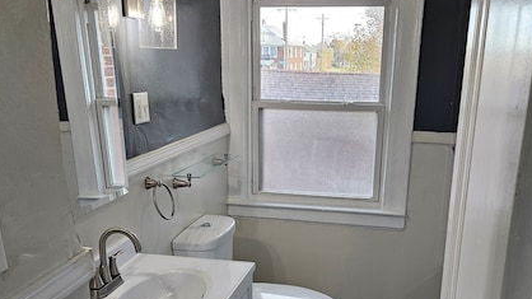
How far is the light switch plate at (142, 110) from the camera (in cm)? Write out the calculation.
Edge pixels: (139, 91), (142, 124)
True span ~ 11.6 cm
Span in pixels = sqrt((142 - 139)**2 + (124 - 91)**2) = 33 px
Focal length ~ 520 px
Depth = focal length * true span / span in pixels = 520 * 11.6 / 33 = 182.8 cm
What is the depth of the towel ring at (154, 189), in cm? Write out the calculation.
Edge pixels: (148, 176), (170, 220)
True span ~ 18.9 cm
Span in pixels = sqrt((170 - 148)**2 + (220 - 176)**2) = 49 px
Depth = focal length * true span / span in pixels = 520 * 18.9 / 49 = 200.6 cm
